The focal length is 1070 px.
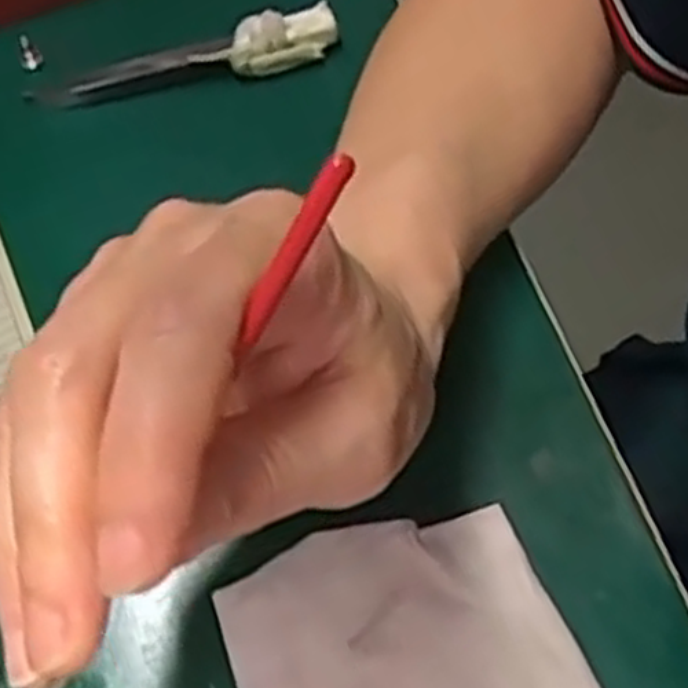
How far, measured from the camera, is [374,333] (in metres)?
0.201

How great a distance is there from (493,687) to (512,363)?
9.0 centimetres

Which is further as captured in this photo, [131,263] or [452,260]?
[452,260]

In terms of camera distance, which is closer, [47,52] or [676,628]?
[676,628]

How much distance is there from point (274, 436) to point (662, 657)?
0.138m

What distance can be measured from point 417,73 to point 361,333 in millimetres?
129

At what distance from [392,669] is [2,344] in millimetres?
148

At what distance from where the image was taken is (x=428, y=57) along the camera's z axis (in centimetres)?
30.9

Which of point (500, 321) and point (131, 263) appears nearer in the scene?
point (131, 263)

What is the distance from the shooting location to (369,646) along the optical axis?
0.871 ft

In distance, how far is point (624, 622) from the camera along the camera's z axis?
0.271m

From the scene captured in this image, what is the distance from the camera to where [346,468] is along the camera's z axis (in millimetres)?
188

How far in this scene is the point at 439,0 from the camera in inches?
12.97

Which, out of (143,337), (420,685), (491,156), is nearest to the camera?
(143,337)

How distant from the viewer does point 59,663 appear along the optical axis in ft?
0.525

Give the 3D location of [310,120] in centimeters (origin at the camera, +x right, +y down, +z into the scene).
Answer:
(-1.2, -8.1, 39.0)

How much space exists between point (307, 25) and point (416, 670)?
21.6 cm

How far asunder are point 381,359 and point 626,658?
0.117m

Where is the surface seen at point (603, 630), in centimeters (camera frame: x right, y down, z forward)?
(6.5, 7.2, 26.9)

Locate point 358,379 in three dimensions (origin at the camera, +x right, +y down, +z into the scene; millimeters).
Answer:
(3, 7, 199)

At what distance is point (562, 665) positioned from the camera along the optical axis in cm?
25.9

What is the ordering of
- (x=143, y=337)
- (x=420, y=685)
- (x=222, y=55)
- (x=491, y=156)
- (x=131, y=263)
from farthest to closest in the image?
(x=222, y=55) → (x=491, y=156) → (x=420, y=685) → (x=131, y=263) → (x=143, y=337)

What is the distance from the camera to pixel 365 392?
0.197m
